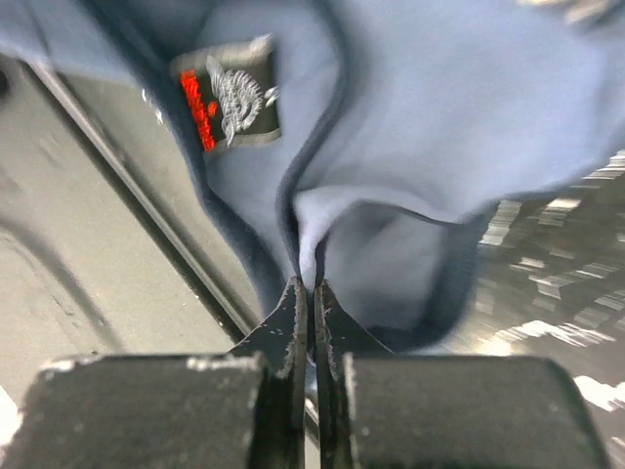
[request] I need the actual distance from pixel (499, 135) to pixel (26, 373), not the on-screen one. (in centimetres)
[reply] 26 centimetres.
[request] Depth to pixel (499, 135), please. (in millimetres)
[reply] 159 millimetres.
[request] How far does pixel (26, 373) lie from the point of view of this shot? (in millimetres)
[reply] 195 millimetres.
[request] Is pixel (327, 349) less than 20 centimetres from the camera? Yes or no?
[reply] Yes.
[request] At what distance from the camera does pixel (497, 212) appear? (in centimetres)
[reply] 16 centimetres.
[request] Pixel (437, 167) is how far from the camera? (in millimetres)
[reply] 164 millimetres.
